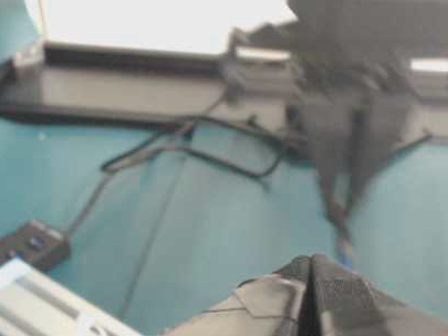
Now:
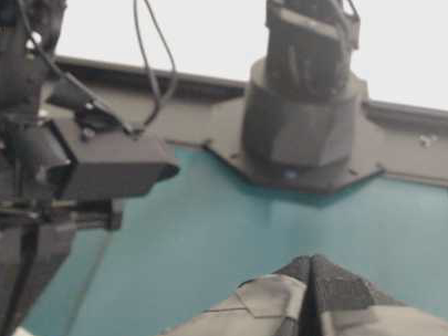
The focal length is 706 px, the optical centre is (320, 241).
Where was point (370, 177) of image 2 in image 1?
[416, 143]
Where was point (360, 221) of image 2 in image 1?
[409, 187]
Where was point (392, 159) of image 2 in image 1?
[438, 124]
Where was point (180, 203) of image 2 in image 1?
[230, 178]
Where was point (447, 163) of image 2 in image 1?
out of view
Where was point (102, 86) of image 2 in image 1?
[147, 72]
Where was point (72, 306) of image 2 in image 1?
[130, 279]
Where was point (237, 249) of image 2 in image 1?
[288, 219]
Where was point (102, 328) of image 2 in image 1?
[160, 299]
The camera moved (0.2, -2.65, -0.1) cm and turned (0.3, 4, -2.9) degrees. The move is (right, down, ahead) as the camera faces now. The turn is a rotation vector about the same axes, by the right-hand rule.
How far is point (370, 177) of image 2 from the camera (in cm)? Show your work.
Same point in image 1: (416, 143)
Lens distortion: small
With the camera's turn undone = (416, 143) rotated by (-0.3, -4, 2.9) degrees = (371, 151)
Shift in y = 151 - 177 = -26 px
Pixels from centre = 151 - 241 = -90 px
Depth = (focal length · move down - pixels from centre · move ahead) / shift = (706 · (-2.65) - (-90) · (-0.1)) / (-26) = (-1870.9 - 9) / (-26) = -1879.9 / (-26) = 72.3 cm
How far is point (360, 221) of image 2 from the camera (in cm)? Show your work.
Same point in image 1: (409, 187)
Lens distortion: small
With the camera's turn undone = (409, 187) rotated by (-0.3, -4, 2.9) degrees = (362, 194)
Shift in y = 194 - 221 = -27 px
Pixels from centre = 194 - 241 = -47 px
Depth = (focal length · move down - pixels from centre · move ahead) / shift = (706 · (-2.65) - (-47) · (-0.1)) / (-27) = (-1870.9 - 4.7) / (-27) = -1875.6 / (-27) = 69.5 cm
